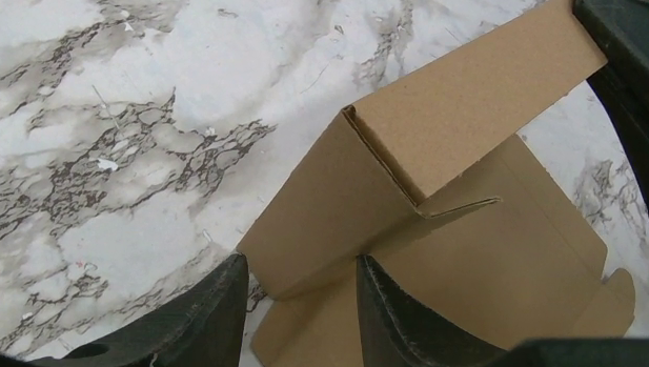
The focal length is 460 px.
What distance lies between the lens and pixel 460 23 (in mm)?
390

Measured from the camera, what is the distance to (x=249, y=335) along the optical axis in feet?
0.676

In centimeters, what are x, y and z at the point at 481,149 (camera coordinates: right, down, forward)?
(4.1, -0.9, 11.9)

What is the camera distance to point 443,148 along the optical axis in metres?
0.116

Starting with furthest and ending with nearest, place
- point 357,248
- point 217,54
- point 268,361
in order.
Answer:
point 217,54 → point 268,361 → point 357,248

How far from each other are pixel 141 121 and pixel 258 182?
6.6 cm

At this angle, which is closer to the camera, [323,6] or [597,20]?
[597,20]

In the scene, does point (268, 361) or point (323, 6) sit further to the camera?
point (323, 6)

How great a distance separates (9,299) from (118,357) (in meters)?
0.143

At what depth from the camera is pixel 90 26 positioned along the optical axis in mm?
244

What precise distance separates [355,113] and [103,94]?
167 millimetres

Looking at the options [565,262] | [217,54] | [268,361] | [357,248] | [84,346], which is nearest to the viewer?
[84,346]

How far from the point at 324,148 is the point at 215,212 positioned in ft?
0.382

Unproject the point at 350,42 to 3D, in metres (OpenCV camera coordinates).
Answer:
(0.018, -0.098, 0.323)

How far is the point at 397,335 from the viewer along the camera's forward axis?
0.263ft

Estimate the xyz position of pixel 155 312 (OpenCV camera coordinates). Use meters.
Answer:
(-0.036, 0.027, 0.094)

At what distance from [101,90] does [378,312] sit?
197 millimetres

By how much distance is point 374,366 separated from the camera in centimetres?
9.8

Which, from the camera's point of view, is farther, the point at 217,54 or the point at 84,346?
the point at 217,54

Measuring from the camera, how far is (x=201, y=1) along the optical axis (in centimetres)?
28.2

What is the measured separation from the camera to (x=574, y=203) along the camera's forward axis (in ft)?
1.144

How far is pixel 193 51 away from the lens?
0.866ft

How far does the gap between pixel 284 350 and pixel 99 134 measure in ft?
0.446
